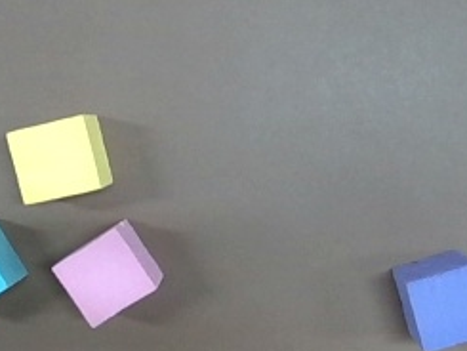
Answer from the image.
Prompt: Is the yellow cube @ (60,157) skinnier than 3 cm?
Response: no

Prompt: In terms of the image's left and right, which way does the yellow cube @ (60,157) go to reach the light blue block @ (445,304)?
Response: right

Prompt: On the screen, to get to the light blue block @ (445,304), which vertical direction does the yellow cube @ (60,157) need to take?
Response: down

